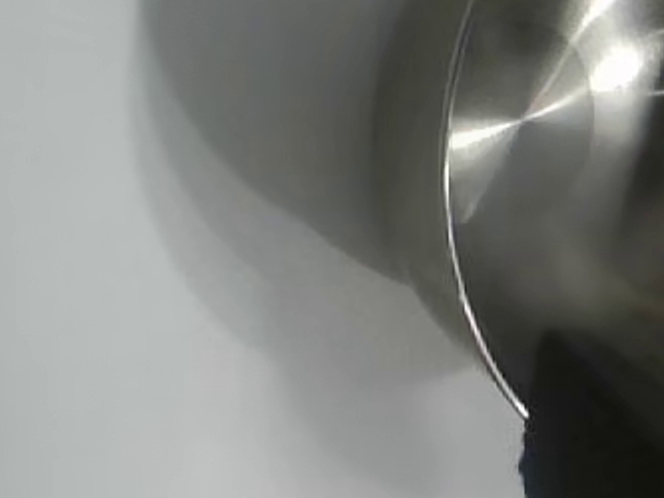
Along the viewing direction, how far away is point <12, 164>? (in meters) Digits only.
0.295
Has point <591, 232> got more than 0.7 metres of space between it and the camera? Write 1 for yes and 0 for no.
0
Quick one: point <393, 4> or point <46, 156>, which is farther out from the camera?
point <393, 4>
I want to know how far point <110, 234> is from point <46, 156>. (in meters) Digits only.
0.033
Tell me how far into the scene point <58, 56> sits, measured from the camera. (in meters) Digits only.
0.295
